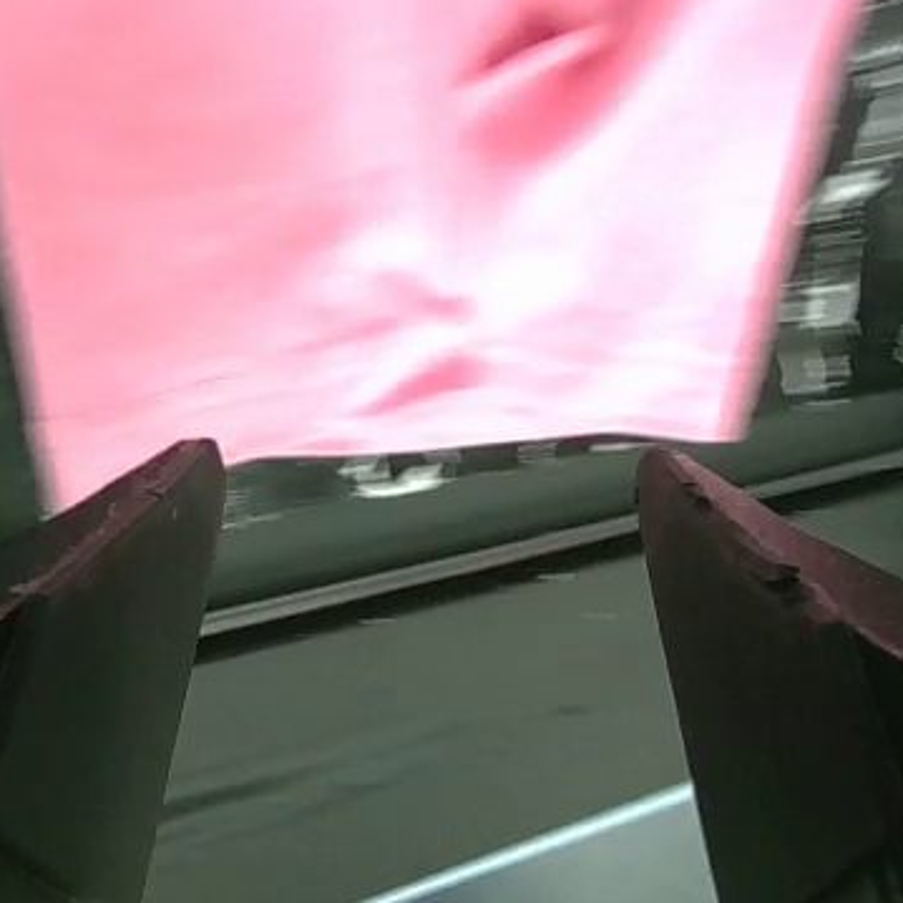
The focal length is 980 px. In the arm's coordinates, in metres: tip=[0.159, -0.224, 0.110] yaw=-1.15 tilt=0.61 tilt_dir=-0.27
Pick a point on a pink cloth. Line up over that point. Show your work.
Pink cloth: at (406, 64)
Going straight down, the gripper lands at: (260, 272)
Gap right in the image ≈ 0.036 m
Gap up in the image ≈ 0.048 m
Image right, in the arm's axes = (cos(yaw), sin(yaw)) = (cos(-1.15), sin(-1.15)) = (0.408, -0.913)
Image up, in the arm's axes = (-sin(yaw), cos(yaw)) = (0.913, 0.408)
Move = gap right × image right + gap up × image up = 0.036 × (0.408, -0.913) + 0.048 × (0.913, 0.408) = (0.059, -0.013) m
Target = tip + move = (0.159, -0.224) + (0.059, -0.013) = (0.218, -0.237) m
Distance to move = √(0.059² + (-0.013)²) = 0.060 m
Lined up already (within 0.02 m)? 0.060 ≥ 0.02, so no
